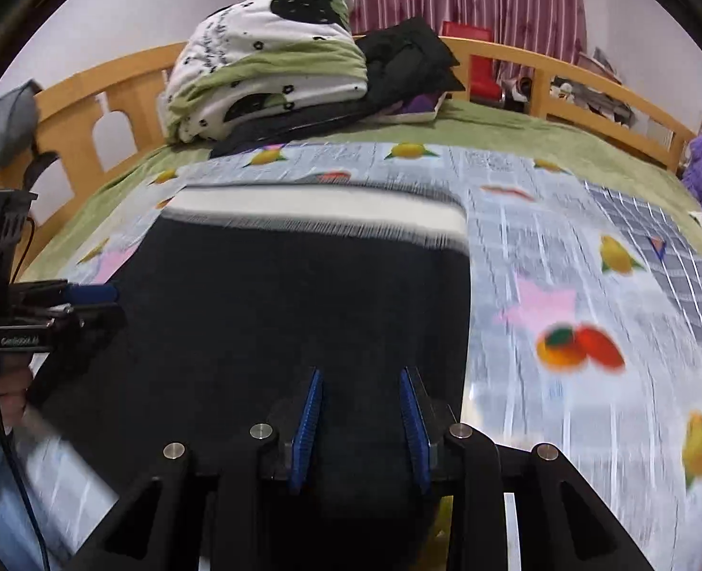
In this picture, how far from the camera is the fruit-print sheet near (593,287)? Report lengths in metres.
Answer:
0.210
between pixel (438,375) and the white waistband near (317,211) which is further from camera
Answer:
white waistband near (317,211)
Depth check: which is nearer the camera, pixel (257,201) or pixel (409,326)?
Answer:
pixel (409,326)
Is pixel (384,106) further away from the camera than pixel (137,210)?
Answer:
Yes.
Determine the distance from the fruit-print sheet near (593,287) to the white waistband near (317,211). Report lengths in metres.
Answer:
0.260
